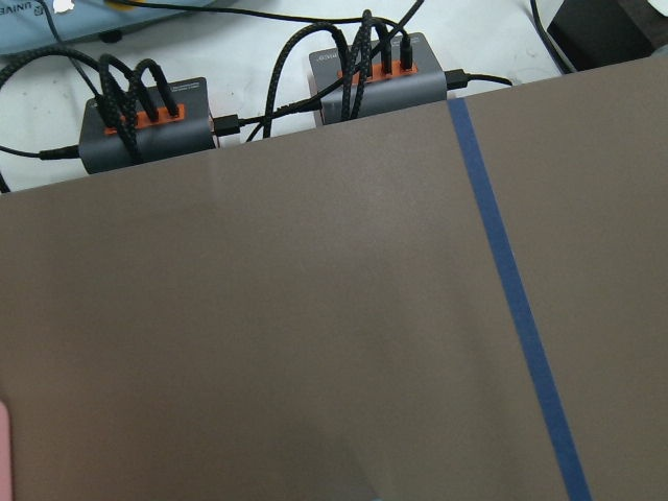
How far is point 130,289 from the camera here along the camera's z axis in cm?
23.9

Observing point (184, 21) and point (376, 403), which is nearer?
point (376, 403)

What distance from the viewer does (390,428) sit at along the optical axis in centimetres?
22.2

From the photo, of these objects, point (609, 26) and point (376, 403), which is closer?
point (376, 403)

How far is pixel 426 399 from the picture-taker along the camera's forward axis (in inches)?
8.89

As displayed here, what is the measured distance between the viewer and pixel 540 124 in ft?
0.87

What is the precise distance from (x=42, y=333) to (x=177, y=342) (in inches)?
2.60

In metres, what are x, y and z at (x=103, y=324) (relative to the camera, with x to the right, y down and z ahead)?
(-0.112, 0.037, 0.234)

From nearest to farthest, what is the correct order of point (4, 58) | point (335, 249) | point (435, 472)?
1. point (435, 472)
2. point (335, 249)
3. point (4, 58)

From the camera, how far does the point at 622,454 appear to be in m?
0.22

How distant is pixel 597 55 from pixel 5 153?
46.1 cm

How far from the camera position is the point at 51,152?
13.59 inches

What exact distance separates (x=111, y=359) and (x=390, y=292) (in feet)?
0.45

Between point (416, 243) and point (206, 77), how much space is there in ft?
0.81

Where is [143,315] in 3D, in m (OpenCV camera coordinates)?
(-0.094, 0.033, 0.236)

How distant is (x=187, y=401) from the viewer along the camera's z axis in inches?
8.85

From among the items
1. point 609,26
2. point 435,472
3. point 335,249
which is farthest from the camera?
point 609,26

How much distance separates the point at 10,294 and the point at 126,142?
0.348ft

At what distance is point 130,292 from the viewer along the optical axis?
0.24m

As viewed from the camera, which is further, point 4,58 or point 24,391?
point 4,58

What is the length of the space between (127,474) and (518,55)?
1.319 ft

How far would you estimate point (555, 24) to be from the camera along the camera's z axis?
396 millimetres

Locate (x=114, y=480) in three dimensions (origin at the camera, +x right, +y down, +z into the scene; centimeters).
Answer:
(-9.8, 10.3, 21.4)
